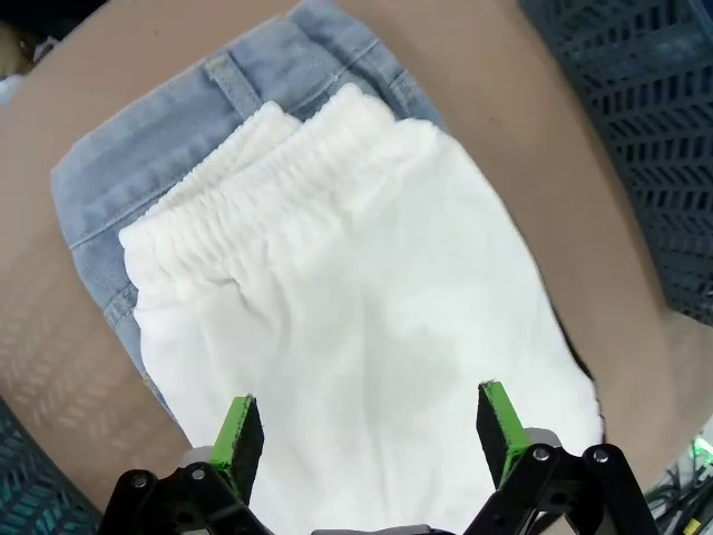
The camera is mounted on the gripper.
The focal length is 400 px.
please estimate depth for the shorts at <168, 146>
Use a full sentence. The shorts at <168, 146> appear at a camera distance of 15.9 cm.
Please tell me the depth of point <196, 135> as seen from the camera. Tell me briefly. Measured from the camera, point <196, 135> is 16.2 cm away.
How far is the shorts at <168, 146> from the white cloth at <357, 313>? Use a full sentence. A string stretched from the shorts at <168, 146> to the white cloth at <357, 313> would measure 11.2 cm.
